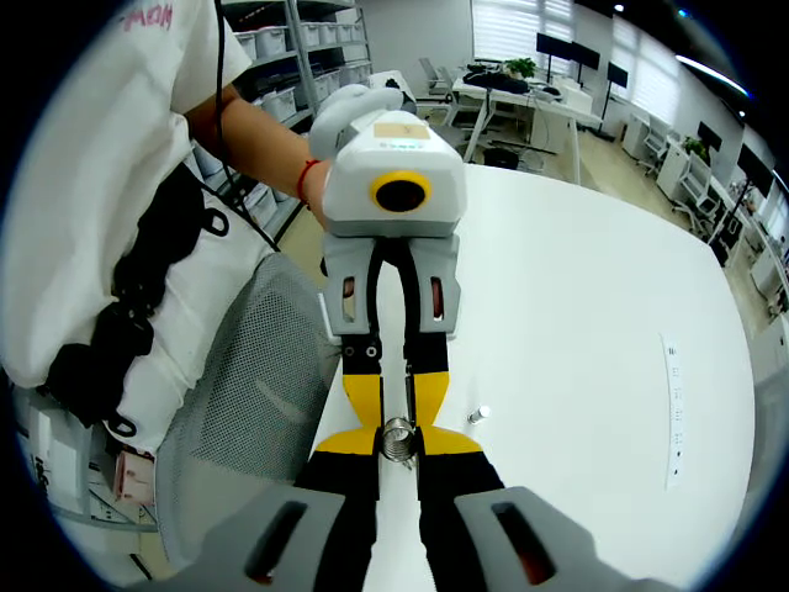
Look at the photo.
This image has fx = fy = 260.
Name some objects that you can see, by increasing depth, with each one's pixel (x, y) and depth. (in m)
1. small metal cylinder: [482, 412], 0.244 m
2. gray mesh chair: [250, 422], 0.268 m
3. gray metal shelf: [287, 210], 1.634 m

